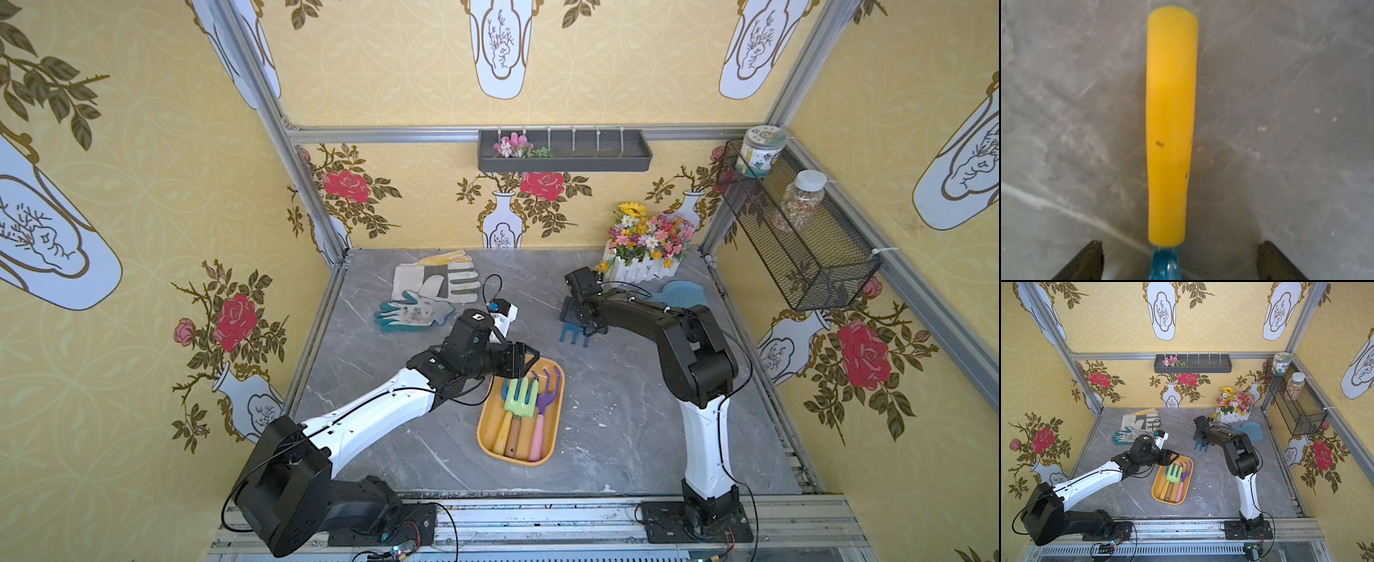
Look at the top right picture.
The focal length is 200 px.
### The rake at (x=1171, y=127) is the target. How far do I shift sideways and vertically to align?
The offset is 0.2 centimeters to the left and 5.3 centimeters up.

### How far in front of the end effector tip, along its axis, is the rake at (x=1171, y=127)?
1.9 centimeters forward.

